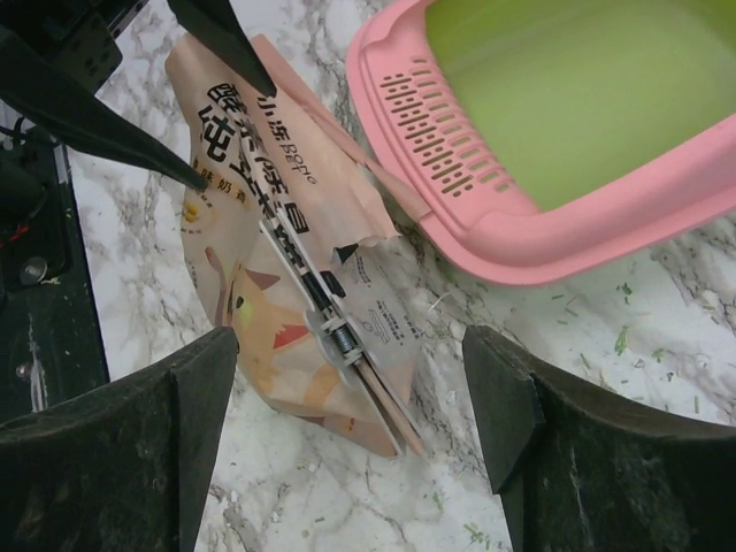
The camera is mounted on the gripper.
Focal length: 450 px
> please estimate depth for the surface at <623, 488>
About 6.0 centimetres
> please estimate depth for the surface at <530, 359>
About 11.1 centimetres
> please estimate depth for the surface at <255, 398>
About 38.2 centimetres
